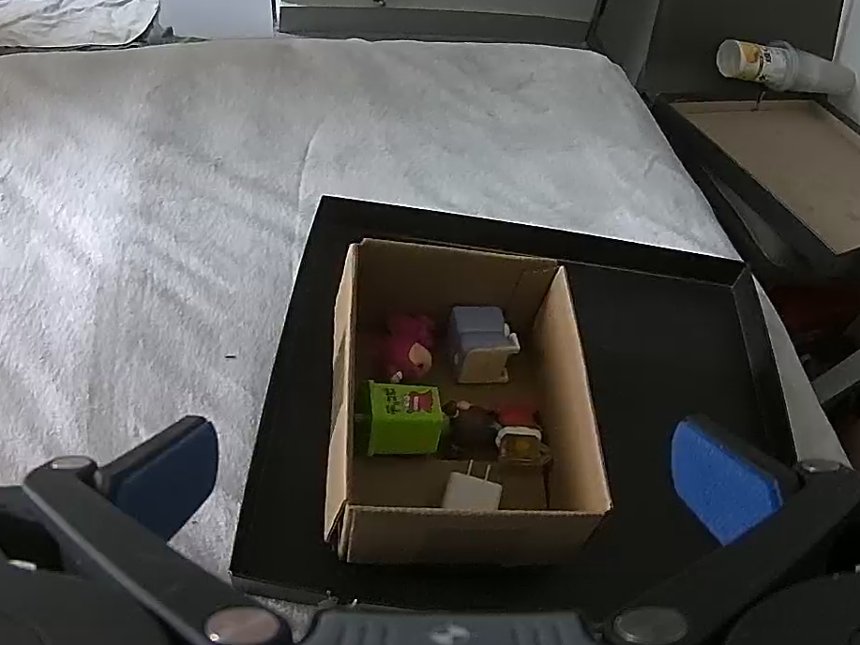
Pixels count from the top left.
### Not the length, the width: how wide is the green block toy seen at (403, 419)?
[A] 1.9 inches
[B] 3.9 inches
A

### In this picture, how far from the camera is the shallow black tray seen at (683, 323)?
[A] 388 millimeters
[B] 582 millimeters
B

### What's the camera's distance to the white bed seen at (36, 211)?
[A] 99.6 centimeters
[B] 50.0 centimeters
B

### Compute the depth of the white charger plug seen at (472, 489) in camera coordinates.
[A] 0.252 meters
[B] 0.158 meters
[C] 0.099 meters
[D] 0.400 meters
D

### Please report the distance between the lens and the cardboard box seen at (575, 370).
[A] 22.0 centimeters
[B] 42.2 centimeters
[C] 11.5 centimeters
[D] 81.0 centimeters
B

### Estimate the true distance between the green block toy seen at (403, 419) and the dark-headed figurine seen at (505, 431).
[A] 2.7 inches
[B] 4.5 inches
A

